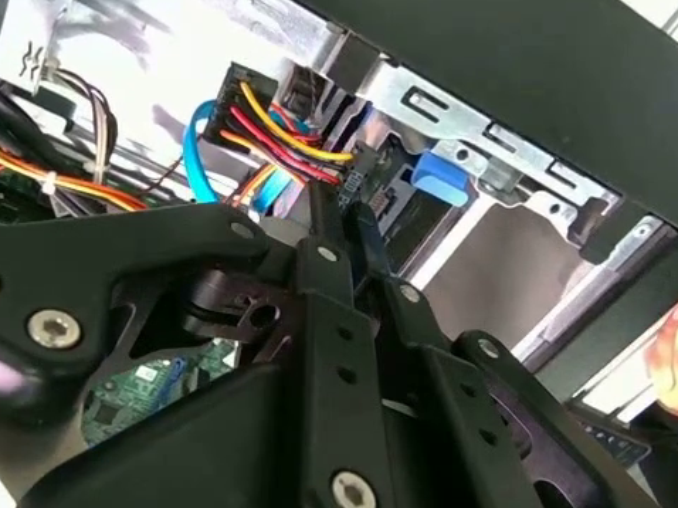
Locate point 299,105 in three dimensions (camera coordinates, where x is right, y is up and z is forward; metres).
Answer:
(-0.018, 0.069, 0.261)

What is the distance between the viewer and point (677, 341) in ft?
1.333

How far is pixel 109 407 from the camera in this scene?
402mm

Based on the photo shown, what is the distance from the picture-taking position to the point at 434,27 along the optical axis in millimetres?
130

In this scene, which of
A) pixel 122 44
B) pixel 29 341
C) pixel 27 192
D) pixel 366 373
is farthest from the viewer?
pixel 27 192

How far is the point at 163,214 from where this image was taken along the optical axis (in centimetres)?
10.2

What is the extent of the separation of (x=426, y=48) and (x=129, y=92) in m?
0.218

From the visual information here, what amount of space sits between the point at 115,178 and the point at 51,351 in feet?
0.914

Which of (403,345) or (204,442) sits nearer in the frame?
(204,442)

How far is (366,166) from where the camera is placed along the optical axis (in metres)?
0.178

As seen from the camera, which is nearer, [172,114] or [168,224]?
[168,224]

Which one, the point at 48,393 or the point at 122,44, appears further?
the point at 122,44

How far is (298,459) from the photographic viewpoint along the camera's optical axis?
67 millimetres

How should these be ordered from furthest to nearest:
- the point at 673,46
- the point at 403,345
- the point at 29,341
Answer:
the point at 673,46 → the point at 403,345 → the point at 29,341

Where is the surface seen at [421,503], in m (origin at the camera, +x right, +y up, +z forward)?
(0.011, -0.035, 0.079)

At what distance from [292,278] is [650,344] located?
0.403m

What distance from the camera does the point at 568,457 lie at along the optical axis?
101 mm

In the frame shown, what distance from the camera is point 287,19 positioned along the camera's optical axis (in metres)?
0.129

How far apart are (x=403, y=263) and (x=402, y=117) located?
58 millimetres

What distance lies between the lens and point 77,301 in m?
0.073

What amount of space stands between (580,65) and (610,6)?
1.4 cm

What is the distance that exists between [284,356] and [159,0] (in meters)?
0.245

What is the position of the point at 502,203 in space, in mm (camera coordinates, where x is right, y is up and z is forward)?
(49, 15, 175)
